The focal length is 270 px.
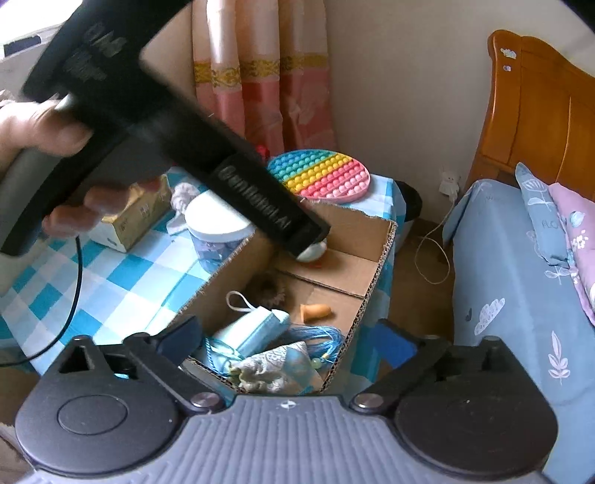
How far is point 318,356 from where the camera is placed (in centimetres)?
24.1

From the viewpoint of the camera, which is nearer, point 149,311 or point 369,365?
point 369,365

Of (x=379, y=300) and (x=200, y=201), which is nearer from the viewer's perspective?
(x=379, y=300)

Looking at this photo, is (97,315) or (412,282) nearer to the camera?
(97,315)

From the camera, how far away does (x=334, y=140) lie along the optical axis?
1125 millimetres

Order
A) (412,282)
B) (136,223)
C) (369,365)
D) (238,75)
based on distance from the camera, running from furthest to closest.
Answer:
(412,282) > (238,75) > (136,223) > (369,365)

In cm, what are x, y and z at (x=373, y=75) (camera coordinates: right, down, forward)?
(34.7, -73.7, 91.8)

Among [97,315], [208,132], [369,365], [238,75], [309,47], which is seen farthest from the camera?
[309,47]

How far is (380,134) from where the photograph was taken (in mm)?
1080

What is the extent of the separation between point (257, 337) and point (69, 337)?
0.832ft

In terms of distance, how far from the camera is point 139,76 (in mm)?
72

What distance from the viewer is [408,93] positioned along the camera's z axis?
911 mm

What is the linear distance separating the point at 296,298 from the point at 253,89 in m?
0.60

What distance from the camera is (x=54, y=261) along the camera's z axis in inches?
14.00

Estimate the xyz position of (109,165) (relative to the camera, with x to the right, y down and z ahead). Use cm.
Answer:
(-8.9, -4.5, 11.2)

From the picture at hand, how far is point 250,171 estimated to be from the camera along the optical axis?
99 millimetres

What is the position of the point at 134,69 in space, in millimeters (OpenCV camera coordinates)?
(-53, -64, 69)

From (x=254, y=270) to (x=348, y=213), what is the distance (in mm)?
125

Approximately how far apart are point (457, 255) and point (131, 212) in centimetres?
100.7

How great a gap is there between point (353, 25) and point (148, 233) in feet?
3.53

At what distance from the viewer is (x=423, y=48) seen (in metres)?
0.76

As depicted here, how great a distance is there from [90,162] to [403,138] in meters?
1.21

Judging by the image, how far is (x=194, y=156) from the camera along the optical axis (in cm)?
8.6
